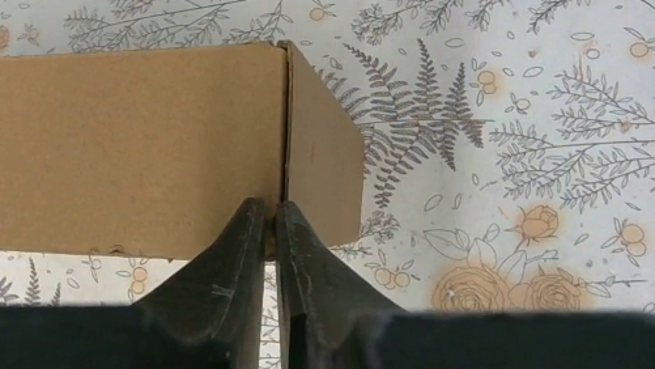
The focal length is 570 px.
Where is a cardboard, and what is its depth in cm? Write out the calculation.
Location: (89, 152)
Endpoints: (30, 56), (41, 251)
Size in pixels = √((41 − 30)² + (251 − 56)²) = 195 px
Real size ≈ 5.9 cm
Depth = focal length × real size ÷ size in pixels = 570 × 5.9 ÷ 195 = 17.2 cm
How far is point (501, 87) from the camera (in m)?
0.31
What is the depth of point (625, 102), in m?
0.30
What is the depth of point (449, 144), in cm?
31.7
